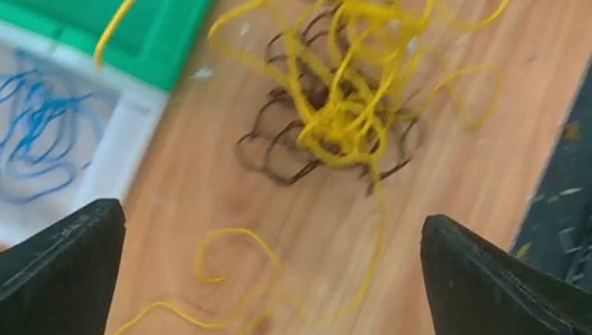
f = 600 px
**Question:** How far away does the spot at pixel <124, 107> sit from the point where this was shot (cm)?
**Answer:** about 37.1 cm

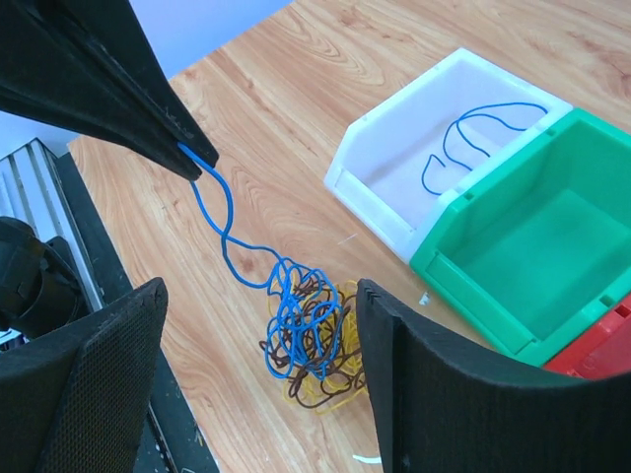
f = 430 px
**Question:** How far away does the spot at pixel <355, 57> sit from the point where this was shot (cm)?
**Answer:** about 55.8 cm

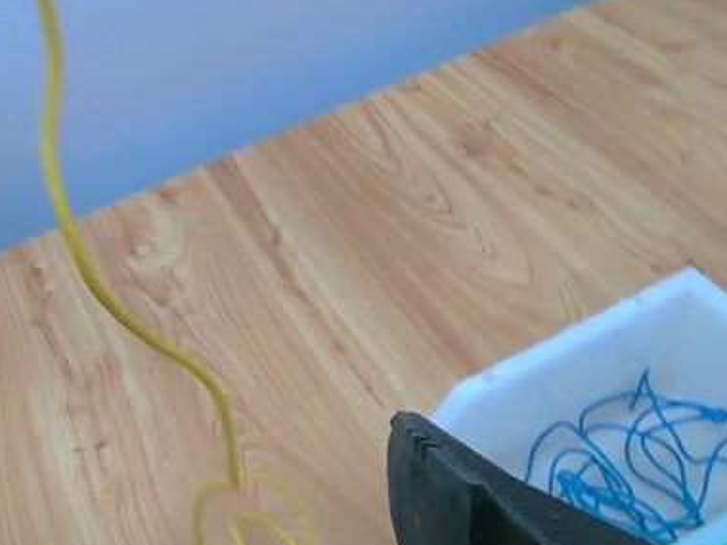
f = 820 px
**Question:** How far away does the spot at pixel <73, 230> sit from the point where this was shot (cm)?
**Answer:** about 59.3 cm

